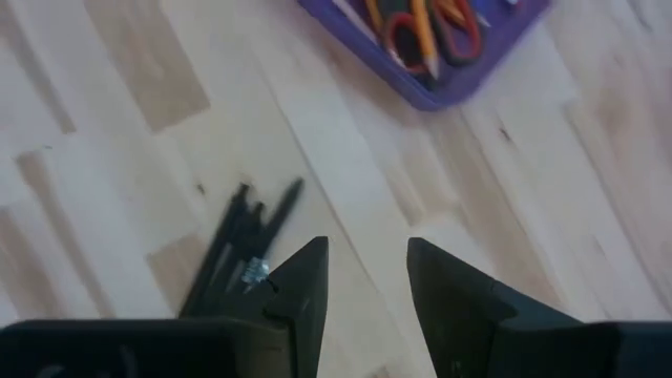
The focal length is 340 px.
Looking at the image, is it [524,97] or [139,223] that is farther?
[524,97]

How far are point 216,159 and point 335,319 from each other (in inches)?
5.69

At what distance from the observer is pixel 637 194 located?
0.277m

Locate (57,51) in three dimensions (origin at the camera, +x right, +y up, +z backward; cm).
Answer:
(-19.5, 9.7, -23.5)

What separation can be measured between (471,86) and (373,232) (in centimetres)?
12.1

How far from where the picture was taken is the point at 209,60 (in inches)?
9.67

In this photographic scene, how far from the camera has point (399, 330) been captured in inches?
9.98

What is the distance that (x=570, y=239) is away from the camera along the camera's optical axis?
270mm

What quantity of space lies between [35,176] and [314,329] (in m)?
0.257

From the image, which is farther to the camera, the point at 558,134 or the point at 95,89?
the point at 558,134

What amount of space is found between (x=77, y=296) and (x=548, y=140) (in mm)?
367

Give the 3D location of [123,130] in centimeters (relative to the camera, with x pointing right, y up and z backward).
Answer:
(-15.1, 4.3, -23.8)

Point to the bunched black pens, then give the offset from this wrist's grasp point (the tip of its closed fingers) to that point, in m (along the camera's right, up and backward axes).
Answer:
(240, 240), offset (-0.078, -0.016, -0.131)

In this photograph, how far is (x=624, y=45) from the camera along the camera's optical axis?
28.0cm

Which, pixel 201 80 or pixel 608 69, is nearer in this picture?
pixel 201 80

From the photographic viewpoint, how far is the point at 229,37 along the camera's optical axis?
0.248 meters

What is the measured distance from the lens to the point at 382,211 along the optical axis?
25.5 centimetres

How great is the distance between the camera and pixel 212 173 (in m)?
0.243
